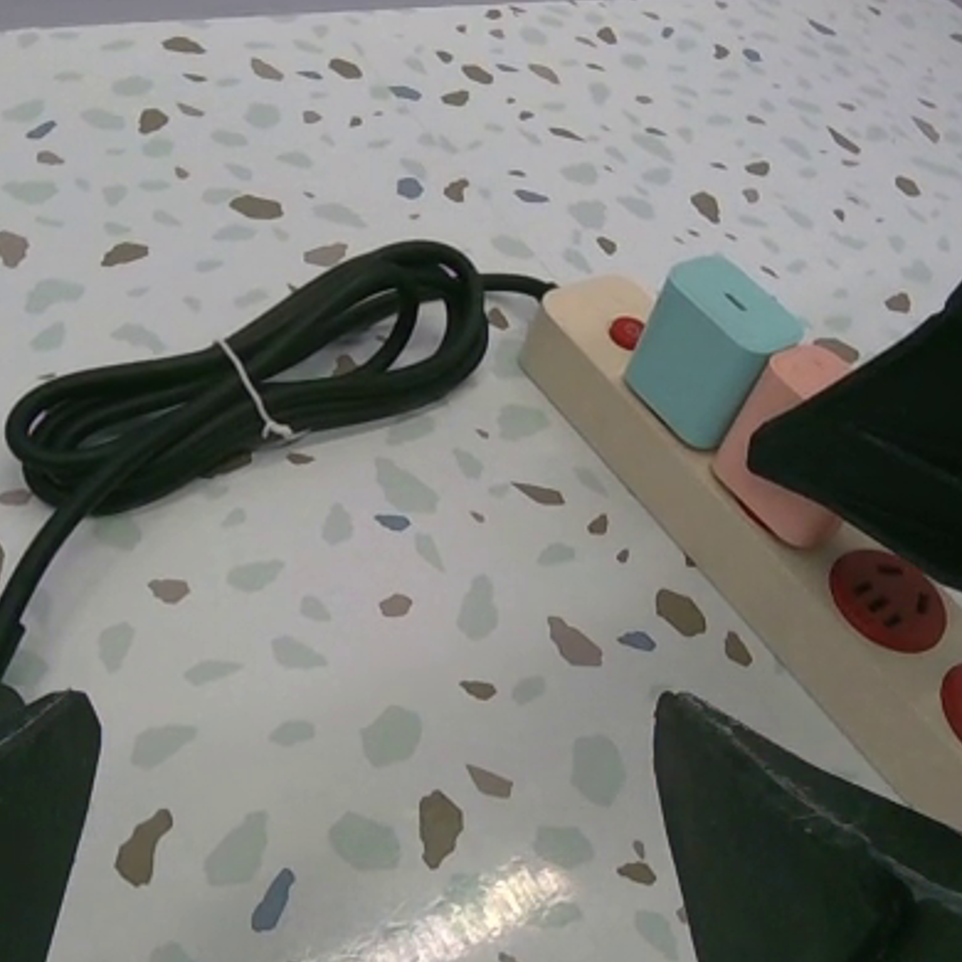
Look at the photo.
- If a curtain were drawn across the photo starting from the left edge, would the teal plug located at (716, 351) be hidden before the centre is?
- No
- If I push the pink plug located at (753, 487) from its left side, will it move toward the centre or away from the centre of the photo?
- Away from the centre
